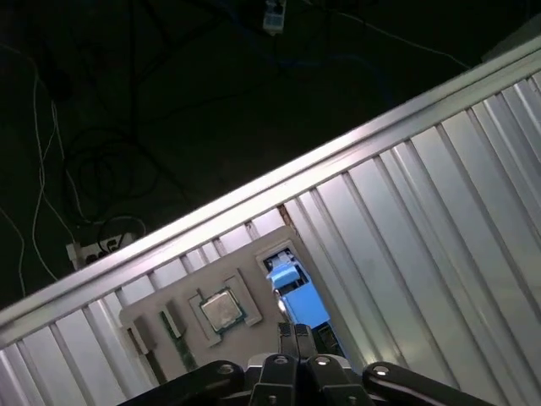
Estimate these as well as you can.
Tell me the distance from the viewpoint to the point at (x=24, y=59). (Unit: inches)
around 47.6 inches

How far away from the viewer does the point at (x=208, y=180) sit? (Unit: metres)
around 1.195 metres

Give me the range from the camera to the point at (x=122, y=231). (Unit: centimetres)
around 118.7 centimetres

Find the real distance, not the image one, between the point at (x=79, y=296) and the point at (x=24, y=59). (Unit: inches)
around 49.8 inches

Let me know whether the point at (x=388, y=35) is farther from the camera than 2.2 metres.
no

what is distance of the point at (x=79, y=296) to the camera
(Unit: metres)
around 0.361 metres

